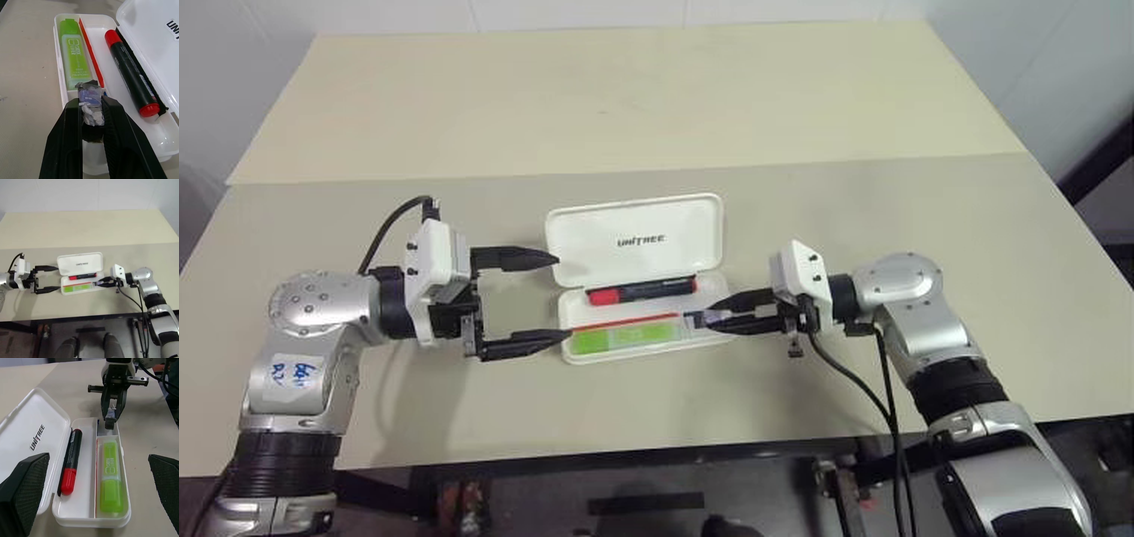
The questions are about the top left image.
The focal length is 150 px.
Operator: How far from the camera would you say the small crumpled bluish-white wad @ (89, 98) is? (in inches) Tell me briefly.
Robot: Estimated at 3.5 inches.
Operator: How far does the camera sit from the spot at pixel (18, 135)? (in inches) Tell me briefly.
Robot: Around 4.6 inches.
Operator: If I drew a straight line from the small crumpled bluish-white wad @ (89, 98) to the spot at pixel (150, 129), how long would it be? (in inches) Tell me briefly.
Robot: About 3.0 inches.
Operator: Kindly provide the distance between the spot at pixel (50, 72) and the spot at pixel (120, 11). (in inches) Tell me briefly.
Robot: Estimated: 5.2 inches.
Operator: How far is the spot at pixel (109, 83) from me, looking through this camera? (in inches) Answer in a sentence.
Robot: It's 6.3 inches away.
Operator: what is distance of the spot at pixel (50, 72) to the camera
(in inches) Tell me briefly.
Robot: Estimated at 6.4 inches.
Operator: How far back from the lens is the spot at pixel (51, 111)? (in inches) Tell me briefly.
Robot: 5.3 inches.
